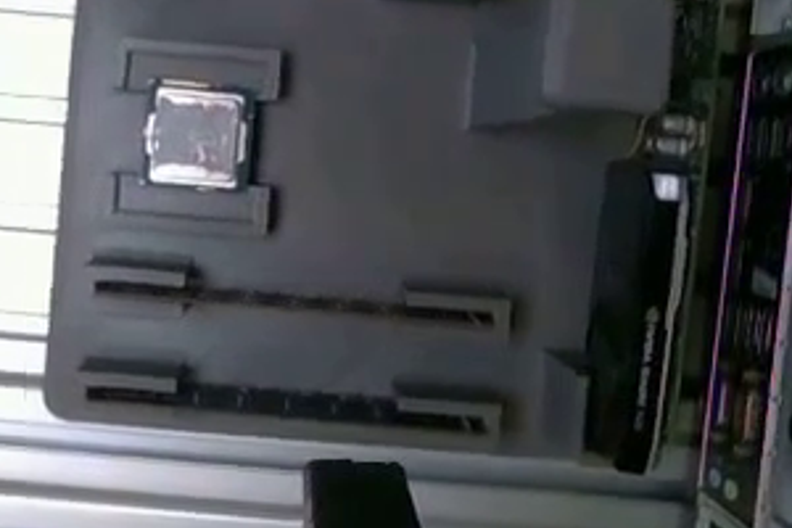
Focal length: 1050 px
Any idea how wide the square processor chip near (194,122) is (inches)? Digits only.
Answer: 1.4
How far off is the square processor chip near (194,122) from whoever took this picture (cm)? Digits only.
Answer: 35.8
